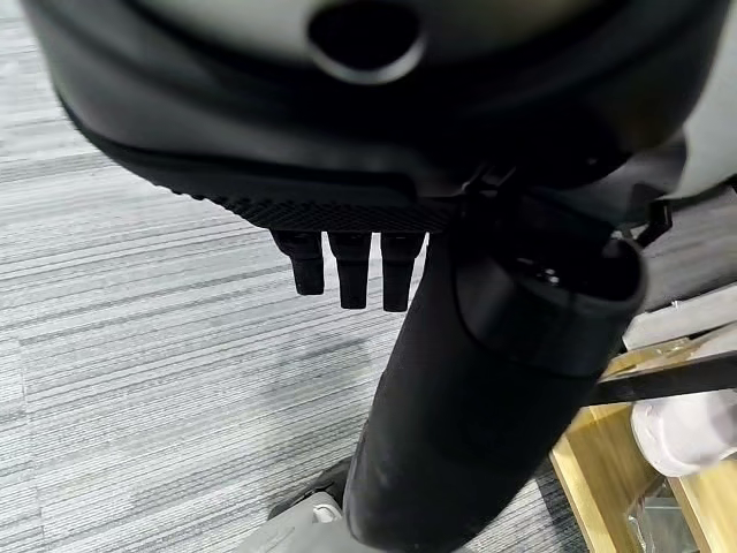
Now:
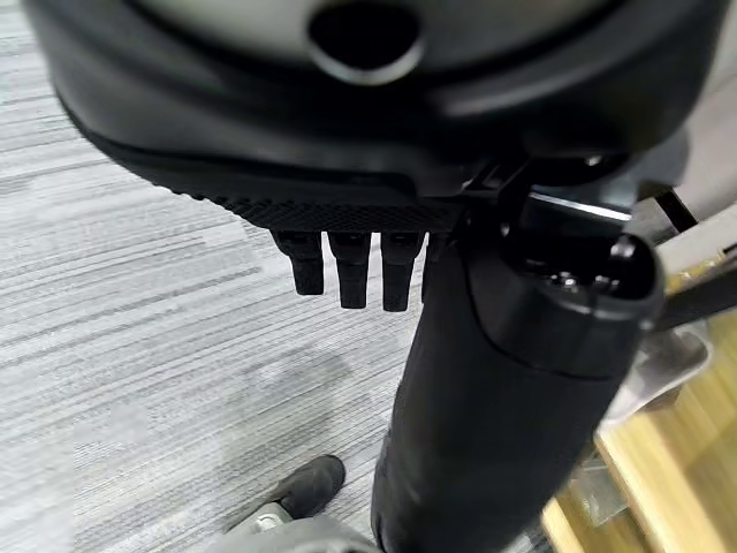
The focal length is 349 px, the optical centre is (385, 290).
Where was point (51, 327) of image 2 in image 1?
[131, 298]
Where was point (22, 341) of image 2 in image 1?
[105, 308]
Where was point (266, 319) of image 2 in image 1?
[324, 310]
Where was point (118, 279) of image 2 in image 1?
[193, 258]
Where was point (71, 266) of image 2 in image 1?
[154, 242]
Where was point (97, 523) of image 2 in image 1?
[156, 485]
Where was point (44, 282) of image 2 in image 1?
[128, 255]
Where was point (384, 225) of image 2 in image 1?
on the gripper
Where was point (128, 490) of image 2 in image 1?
[186, 457]
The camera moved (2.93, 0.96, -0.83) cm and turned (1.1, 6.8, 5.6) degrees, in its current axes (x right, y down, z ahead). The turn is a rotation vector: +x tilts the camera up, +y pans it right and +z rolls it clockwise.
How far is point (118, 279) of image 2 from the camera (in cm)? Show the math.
Same point in image 1: (193, 258)
Lens distortion: small
With the camera's turn undone = (193, 258) rotated by (-1.1, -6.8, -5.6) degrees = (133, 285)
Disparity in x = 133 - 118 = 15 px
Pixels from centre = 133 - 385 = -252 px
Depth = (focal length × move right - pixels from centre × move ahead) / disparity = (349 × 2.93 - (-252) × (-0.83)) / 15 = (1022.57 - 209.16) / 15 = 813.41 / 15 = 54.2 cm
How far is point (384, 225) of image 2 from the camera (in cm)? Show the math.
Same point in image 1: it moves with the camera, so can't triangulate
Depth ≈ 8.1 cm
